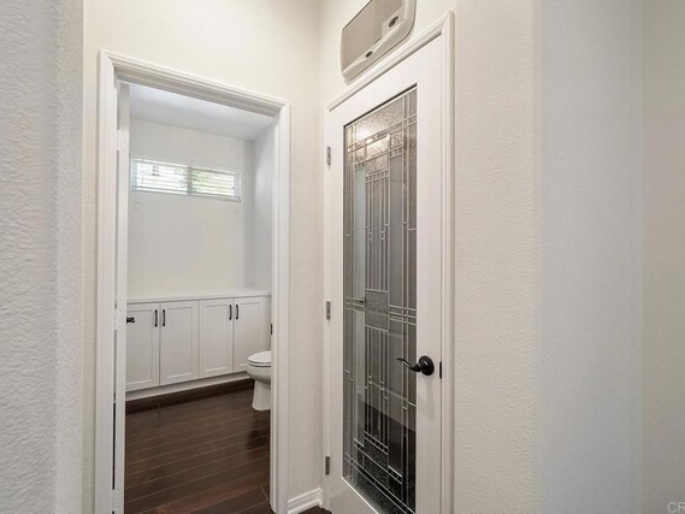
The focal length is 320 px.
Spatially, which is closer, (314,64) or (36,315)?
(36,315)

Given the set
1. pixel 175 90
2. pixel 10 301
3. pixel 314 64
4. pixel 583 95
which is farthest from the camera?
pixel 314 64

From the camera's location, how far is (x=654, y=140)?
1.12 meters

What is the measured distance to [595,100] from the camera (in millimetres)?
1046

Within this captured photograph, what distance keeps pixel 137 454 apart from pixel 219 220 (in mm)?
2455

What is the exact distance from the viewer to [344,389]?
5.63 feet

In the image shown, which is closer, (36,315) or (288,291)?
(36,315)

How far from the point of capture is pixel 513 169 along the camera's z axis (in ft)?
2.99

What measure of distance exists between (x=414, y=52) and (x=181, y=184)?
3151 mm

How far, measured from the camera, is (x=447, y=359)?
115 cm

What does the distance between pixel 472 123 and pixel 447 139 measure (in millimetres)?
142

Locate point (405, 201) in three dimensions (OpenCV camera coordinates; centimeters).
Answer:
(26, -23, 137)

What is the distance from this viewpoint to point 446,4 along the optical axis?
1.17 m

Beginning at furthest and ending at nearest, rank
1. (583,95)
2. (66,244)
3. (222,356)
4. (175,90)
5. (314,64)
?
(222,356)
(314,64)
(175,90)
(583,95)
(66,244)

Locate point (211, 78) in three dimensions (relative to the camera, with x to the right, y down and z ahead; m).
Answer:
(-0.65, -0.87, 1.55)

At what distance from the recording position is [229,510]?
5.81ft

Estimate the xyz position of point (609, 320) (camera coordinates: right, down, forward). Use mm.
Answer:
(876, 210, 1085)

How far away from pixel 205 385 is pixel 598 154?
143 inches

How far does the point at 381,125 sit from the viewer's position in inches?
58.8

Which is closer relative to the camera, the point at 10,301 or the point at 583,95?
the point at 10,301

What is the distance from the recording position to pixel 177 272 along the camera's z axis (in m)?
3.57

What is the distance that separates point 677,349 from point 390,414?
1024 mm

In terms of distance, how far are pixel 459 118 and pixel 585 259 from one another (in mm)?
593
